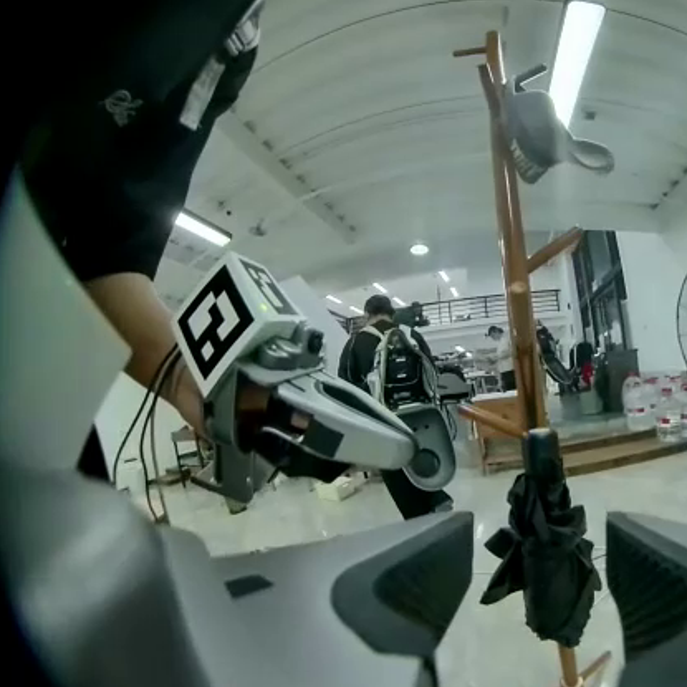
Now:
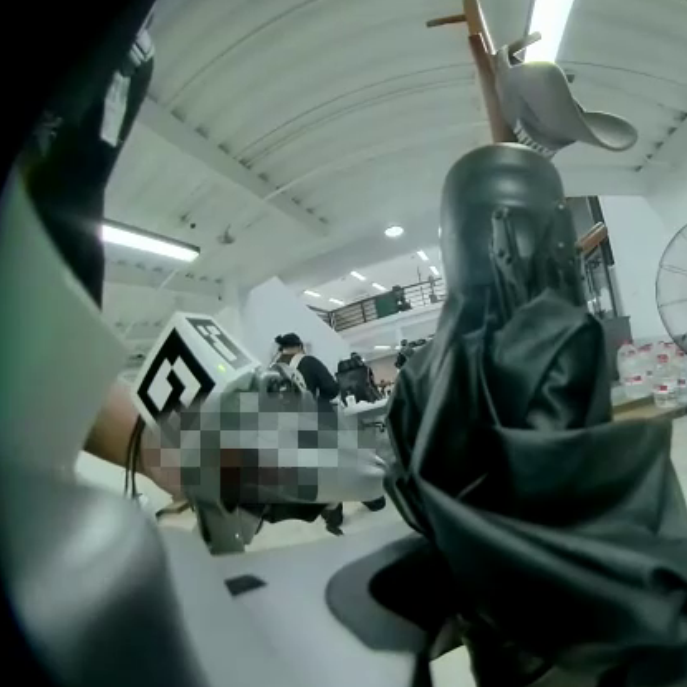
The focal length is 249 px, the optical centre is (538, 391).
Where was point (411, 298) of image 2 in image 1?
[429, 315]
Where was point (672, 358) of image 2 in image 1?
[677, 392]
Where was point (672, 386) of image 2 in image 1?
[675, 420]
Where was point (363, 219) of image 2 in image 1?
[389, 232]
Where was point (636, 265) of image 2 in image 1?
[648, 301]
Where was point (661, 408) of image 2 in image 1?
[663, 441]
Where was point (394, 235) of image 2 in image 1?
[419, 253]
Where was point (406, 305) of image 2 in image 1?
[424, 321]
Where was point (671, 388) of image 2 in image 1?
[673, 422]
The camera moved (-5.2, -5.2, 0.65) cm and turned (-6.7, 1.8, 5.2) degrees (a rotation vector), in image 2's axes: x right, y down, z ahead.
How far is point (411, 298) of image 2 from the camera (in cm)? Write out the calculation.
In image 1: (429, 315)
Lens distortion: too large to triangulate
Depth ≈ 722.5 cm
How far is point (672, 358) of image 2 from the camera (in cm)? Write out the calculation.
In image 1: (677, 392)
Lens distortion: too large to triangulate
Depth ≈ 235.0 cm
